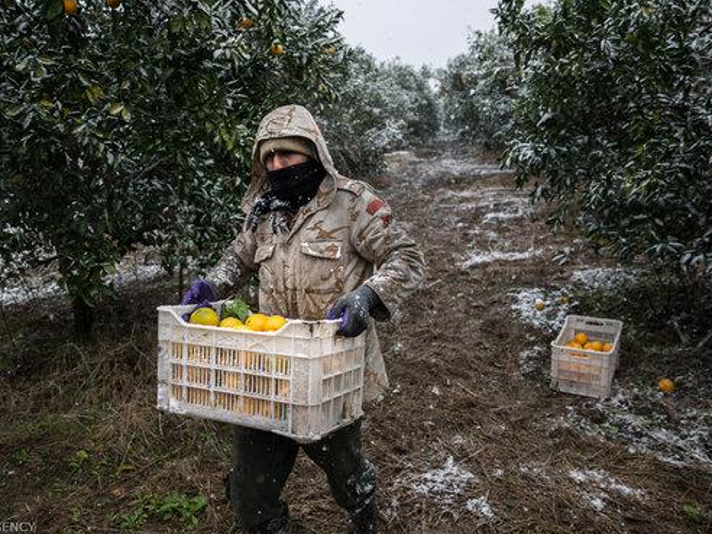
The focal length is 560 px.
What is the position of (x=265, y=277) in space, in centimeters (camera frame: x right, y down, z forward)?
(-44, 5, 272)

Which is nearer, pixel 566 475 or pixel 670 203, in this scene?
pixel 566 475

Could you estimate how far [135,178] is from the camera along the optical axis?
428 cm

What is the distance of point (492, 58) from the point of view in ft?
54.1

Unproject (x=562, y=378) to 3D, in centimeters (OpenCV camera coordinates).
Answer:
(178, 97, 504)

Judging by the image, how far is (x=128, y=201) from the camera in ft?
13.3

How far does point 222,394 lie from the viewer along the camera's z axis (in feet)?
7.27

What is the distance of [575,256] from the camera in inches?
327

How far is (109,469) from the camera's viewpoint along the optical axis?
12.7 ft

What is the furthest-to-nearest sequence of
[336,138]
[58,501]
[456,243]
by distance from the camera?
[336,138], [456,243], [58,501]

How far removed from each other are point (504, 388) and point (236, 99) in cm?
347

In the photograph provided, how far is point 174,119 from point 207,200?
101 cm

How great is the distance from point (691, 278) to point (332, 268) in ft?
16.2

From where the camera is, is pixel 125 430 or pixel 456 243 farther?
pixel 456 243

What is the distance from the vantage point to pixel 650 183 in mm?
4176

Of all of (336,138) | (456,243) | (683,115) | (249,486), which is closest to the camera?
(249,486)

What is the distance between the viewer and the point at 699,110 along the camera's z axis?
4.18m

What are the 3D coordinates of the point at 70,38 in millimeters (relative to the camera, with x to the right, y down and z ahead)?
(-1816, -1453, 3461)

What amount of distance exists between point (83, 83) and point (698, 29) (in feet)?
14.1

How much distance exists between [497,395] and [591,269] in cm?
337

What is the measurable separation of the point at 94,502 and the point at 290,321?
2.43 metres

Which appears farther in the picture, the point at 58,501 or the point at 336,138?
the point at 336,138

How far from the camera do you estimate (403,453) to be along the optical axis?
416cm
